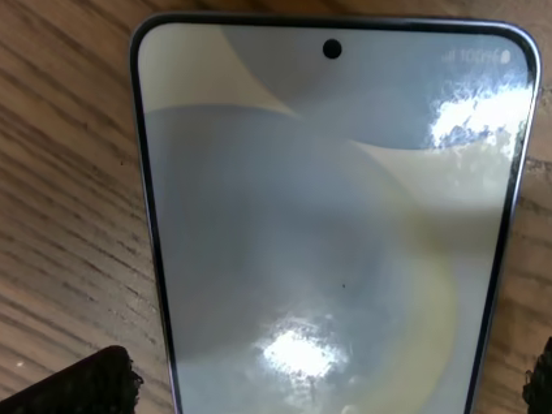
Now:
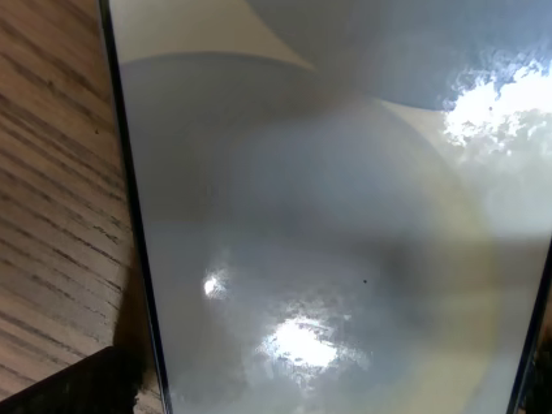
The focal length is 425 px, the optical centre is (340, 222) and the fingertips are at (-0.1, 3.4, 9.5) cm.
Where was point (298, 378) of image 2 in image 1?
[289, 369]
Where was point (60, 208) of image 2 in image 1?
[89, 226]
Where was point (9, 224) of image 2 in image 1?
[46, 239]
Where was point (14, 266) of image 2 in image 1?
[48, 274]
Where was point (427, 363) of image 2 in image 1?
[398, 354]
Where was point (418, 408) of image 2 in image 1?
[392, 393]
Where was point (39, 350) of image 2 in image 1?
[66, 347]
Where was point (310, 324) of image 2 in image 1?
[298, 323]
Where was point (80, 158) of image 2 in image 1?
[107, 184]
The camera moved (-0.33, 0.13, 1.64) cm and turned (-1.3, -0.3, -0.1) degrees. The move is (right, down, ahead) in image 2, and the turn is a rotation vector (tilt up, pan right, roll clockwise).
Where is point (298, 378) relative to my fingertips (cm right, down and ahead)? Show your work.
Match in image 1: (289, 369)
Lens distortion: small
Without the rotation = (289, 369) rotated by (1.3, 0.3, 0.1) degrees = (291, 358)
Shift in y = 358 - 378 = -20 px
Pixels from centre = 358 - 222 = 136 px
Depth = (focal length * move down - pixels from centre * move ahead) / shift = (425 * 0.13 - 136 * 1.64) / (-20) = (55.25 - 223.04) / (-20) = -167.79 / (-20) = 8.4 cm
Right of the camera = (x - centre x) * depth / focal length = (298 - 340) * 8.4 / 425 = -0.8 cm
Down from the camera = (y - centre y) * depth / focal length = (378 - 222) * 8.4 / 425 = 3.1 cm
Offset = (right, down, depth) - fingertips = (-0.8, 3.1, 8.4) - (-0.1, 3.4, 9.5) = (-0.7, -0.3, -1.1) cm
Between the fingers? yes
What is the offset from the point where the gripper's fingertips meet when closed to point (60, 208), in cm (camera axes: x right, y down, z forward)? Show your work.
Match in image 1: (89, 226)
Lens distortion: small
Without the rotation = (89, 226) rotated by (1.3, 0.3, 0.1) degrees = (92, 216)
Shift in x = 92 - 60 = 32 px
Pixels from centre = 92 - 340 = -248 px
Depth = (focal length * move right - pixels from centre * move ahead) / shift = (425 * (-0.33) - (-248) * 1.64) / 32 = (-140.25 - (-406.72)) / 32 = 266.47 / 32 = 8.3 cm
Right of the camera = (x - centre x) * depth / focal length = (60 - 340) * 8.3 / 425 = -5.5 cm
Down from the camera = (y - centre y) * depth / focal length = (208 - 222) * 8.3 / 425 = -0.3 cm
Offset = (right, down, depth) - fingertips = (-5.5, -0.3, 8.3) - (-0.1, 3.4, 9.5) = (-5.4, -3.7, -1.2) cm
Between the fingers? no
